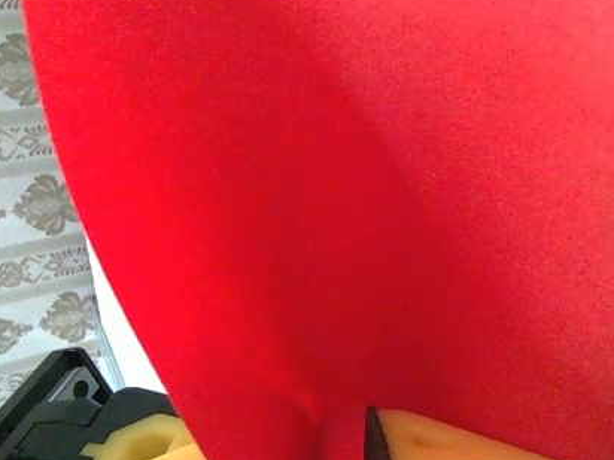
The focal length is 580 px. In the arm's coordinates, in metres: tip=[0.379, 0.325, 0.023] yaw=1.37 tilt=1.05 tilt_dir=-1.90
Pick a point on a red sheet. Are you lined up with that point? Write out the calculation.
Red sheet: pixel (432, 137)
Where the gripper would land if lowered vertically: (339, 436)
Error right in the picture ~ 0.011 m
Error up in the picture ~ 0.049 m
Picture right, in the arm's axes = (cos(yaw), sin(yaw)) = (cos(1.37), sin(1.37)) = (0.199, 0.980)
Picture up, in the arm's axes = (-sin(yaw), cos(yaw)) = (-0.980, 0.199)
Move = error right * picture right + error up * picture up = 0.011 * (0.199, 0.980) + 0.049 * (-0.980, 0.199) = (-0.046, 0.021) m
Target = tip + move = (0.379, 0.325) + (-0.046, 0.021) = (0.333, 0.346) m
Length of the move = sqrt((-0.046)**2 + 0.021**2) = 0.051 m
Lined up (within 0.02 m)? 0.051 >= 0.02, so no
